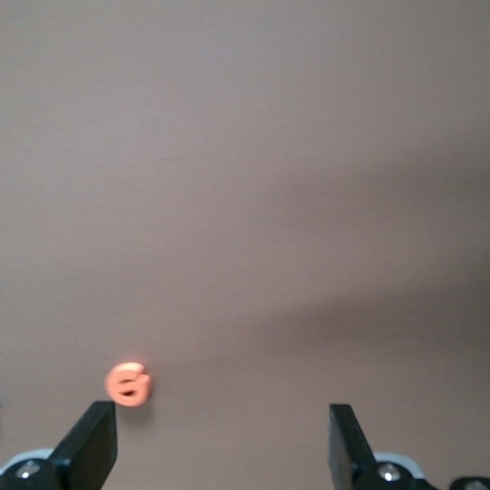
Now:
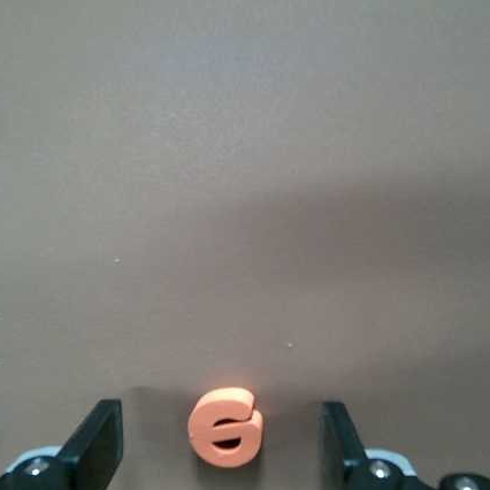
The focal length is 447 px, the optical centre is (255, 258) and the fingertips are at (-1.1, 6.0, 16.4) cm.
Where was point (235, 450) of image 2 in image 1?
[133, 396]
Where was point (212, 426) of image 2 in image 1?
[118, 384]
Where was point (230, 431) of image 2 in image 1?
[128, 387]
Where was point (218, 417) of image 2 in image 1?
[120, 379]
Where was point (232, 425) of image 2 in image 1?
[129, 383]
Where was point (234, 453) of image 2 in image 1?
[133, 398]
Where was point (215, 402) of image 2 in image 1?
[117, 371]
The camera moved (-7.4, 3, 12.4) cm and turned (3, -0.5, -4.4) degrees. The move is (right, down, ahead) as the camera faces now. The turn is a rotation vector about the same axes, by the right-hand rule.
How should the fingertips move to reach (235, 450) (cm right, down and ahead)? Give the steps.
Same point in image 1: (133, 396)
Lens distortion: small
Without the rotation = (133, 396) rotated by (-3, 0.5, 4.4) degrees = (124, 412)
Shift in x = 124 − 235 = -111 px
Pixels from centre = 124 − 255 = -131 px
Depth = (focal length × move right − pixels from centre × move ahead) ÷ shift = (447 × (-7.4) − (-131) × 12.4) ÷ (-111) = (-3307.8 − (-1624.4)) ÷ (-111) = -1683.4 ÷ (-111) = 15.2 cm
Right of the camera = (x − centre x) × depth ÷ focal length = (235 − 255) × 15.2 ÷ 447 = -0.7 cm
Down from the camera = (y − centre y) × depth ÷ focal length = (450 − 258) × 15.2 ÷ 447 = 6.5 cm
From the fingertips = (right, down, depth) − fingertips = (-0.7, 6.5, 15.2) − (-1.1, 6.0, 16.4) = (0.4, 0.5, -1.2) cm
Between the fingers? yes
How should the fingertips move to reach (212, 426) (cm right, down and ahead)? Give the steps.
Same point in image 1: (118, 384)
Lens distortion: small
Without the rotation = (118, 384) rotated by (-3, 0.5, 4.4) degrees = (110, 398)
Shift in x = 110 − 212 = -102 px
Pixels from centre = 110 − 255 = -145 px
Depth = (focal length × move right − pixels from centre × move ahead) ÷ shift = (447 × (-7.4) − (-145) × 12.4) ÷ (-102) = (-3307.8 − (-1798)) ÷ (-102) = -1509.8 ÷ (-102) = 14.8 cm
Right of the camera = (x − centre x) × depth ÷ focal length = (212 − 255) × 14.8 ÷ 447 = -1.4 cm
Down from the camera = (y − centre y) × depth ÷ focal length = (426 − 258) × 14.8 ÷ 447 = 5.6 cm
From the fingertips = (right, down, depth) − fingertips = (-1.4, 5.6, 14.8) − (-1.1, 6.0, 16.4) = (-0.3, -0.4, -1.6) cm
Between the fingers? yes
